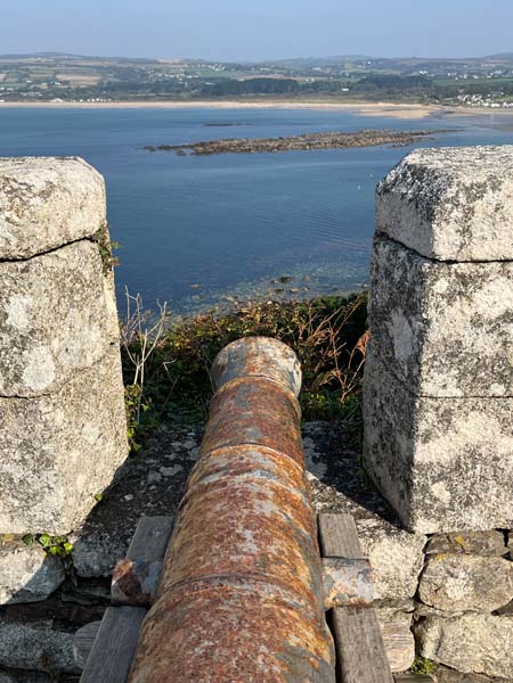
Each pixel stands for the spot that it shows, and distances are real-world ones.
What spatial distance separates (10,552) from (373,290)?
2.04m

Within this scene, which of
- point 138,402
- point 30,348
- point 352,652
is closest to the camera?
point 352,652

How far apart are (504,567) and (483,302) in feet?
4.00

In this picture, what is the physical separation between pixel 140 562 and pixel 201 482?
465 mm

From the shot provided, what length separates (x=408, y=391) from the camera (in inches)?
109

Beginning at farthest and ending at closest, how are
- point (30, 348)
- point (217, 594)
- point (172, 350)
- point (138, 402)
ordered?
point (172, 350) > point (138, 402) > point (30, 348) > point (217, 594)

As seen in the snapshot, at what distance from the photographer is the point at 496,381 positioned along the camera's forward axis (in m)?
2.65

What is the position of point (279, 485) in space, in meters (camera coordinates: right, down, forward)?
(0.08, 0.47, 2.12)

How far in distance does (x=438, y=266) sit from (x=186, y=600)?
156 centimetres

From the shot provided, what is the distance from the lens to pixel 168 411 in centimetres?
448

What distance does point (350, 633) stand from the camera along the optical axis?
2.25 metres

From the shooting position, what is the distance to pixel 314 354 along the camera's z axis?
6273 millimetres

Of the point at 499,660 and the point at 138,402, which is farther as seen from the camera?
the point at 138,402

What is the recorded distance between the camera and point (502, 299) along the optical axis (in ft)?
8.32

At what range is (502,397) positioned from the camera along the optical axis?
2.68m

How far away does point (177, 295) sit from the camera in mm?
15016

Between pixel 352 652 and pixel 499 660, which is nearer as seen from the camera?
pixel 352 652

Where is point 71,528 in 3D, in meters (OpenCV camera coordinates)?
(-0.85, 0.86, 2.96)

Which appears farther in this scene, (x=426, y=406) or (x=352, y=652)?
(x=426, y=406)

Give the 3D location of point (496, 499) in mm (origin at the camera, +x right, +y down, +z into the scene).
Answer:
(1057, 695, 2844)

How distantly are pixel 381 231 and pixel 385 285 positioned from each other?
27cm

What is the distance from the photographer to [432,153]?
2988 millimetres

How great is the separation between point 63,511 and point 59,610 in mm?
488
